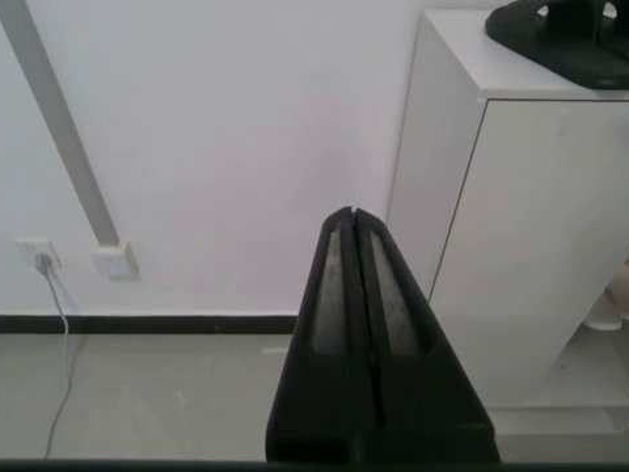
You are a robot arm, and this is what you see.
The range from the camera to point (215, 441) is 1.042 metres.
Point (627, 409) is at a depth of 0.999 metres.
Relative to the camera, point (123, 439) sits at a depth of 1.043 metres.
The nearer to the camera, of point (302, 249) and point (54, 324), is point (302, 249).
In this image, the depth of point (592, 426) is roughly 1.064 metres.
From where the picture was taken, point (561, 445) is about 1.053 metres away.
